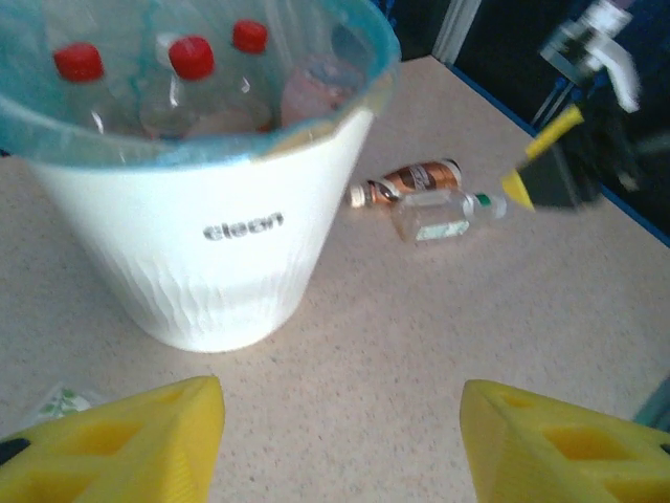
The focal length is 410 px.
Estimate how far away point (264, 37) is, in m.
0.356
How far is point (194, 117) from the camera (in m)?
0.366
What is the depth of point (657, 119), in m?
0.285
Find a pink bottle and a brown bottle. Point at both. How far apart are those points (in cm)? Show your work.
Pink bottle: pixel (319, 86), depth ≈ 29.5 cm
Brown bottle: pixel (431, 175), depth ≈ 57.5 cm
Gap across the image ≈ 14.8 cm
Depth gap = 57.5 − 29.5 = 28.0 cm
Distance = √(gap across the image² + depth gap²) = √(14.8² + 28.0²) = 31.7 cm
